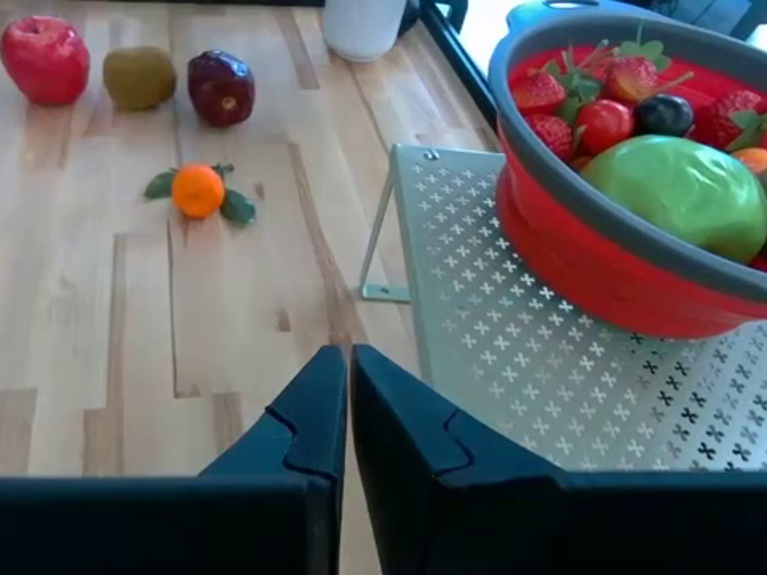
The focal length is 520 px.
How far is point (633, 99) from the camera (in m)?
0.255
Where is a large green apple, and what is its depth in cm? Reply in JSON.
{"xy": [671, 178], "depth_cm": 20.9}
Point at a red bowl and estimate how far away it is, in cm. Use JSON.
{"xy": [639, 278], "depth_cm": 19.9}
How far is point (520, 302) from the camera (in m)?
0.254
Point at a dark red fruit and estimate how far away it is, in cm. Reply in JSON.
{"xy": [221, 80], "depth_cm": 48.5}
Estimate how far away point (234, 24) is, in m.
0.659
